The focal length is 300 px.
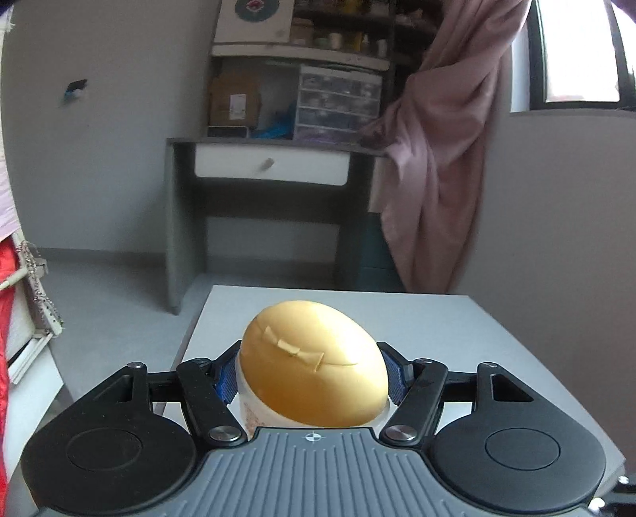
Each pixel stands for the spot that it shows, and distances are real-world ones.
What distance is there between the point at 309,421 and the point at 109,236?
6.458 ft

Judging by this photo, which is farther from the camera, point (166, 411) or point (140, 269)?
point (140, 269)

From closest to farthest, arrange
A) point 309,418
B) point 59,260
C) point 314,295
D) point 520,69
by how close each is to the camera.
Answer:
point 309,418 < point 314,295 < point 520,69 < point 59,260

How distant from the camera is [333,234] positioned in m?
1.628

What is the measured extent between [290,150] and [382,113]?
0.548 metres

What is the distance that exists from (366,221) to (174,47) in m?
1.416

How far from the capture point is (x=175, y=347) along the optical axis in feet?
3.415

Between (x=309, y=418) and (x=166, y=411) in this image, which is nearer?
(x=309, y=418)

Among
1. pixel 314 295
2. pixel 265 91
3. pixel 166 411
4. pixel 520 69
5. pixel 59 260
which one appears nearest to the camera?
pixel 166 411

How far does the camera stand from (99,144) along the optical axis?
128.4cm

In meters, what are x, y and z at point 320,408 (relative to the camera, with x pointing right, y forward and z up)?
(0.002, 0.089, -0.041)

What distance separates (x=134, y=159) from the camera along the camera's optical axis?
1375mm

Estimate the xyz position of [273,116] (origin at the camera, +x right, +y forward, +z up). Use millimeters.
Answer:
(-212, 1327, 809)

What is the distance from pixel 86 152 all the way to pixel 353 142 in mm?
1552

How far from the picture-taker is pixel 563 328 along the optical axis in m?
0.585

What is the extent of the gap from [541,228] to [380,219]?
58.8 cm

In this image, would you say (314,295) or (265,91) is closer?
(314,295)

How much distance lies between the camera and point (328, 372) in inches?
3.62

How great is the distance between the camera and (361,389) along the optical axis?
92 mm

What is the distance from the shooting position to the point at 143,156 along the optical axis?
1377 millimetres

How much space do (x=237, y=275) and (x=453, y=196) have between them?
3.876 ft

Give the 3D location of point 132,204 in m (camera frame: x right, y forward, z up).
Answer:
(-1.082, 1.485, 0.441)

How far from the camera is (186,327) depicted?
1170 millimetres
